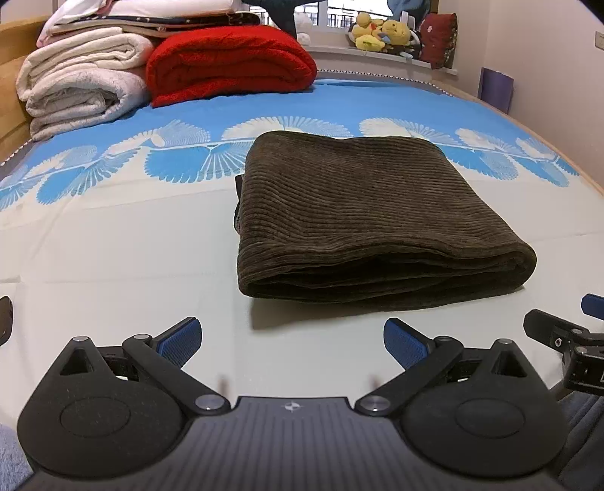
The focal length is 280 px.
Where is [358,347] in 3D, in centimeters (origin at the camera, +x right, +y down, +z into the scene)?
(5.2, 7.7, 21.6)

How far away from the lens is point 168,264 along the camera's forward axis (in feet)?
0.912

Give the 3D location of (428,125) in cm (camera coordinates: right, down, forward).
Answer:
(37.1, -35.2, 66.0)

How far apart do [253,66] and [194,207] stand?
667 mm

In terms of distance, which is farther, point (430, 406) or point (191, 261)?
point (191, 261)

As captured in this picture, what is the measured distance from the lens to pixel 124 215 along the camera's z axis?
340mm

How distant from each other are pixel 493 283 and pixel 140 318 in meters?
0.359

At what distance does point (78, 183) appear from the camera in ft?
1.370

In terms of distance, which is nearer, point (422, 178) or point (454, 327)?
point (454, 327)

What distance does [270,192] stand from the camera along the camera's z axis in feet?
0.792

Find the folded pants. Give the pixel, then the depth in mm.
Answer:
(362, 219), 259 mm

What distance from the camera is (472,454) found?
0.119 ft

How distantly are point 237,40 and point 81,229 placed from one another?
28.16 inches

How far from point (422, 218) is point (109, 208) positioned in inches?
16.71

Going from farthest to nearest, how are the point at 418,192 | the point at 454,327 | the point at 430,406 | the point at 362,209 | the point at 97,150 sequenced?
the point at 97,150 > the point at 418,192 > the point at 362,209 > the point at 454,327 > the point at 430,406

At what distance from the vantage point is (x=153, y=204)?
359mm

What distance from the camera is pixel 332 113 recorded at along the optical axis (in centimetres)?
67.1

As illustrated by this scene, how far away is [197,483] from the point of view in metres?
0.034
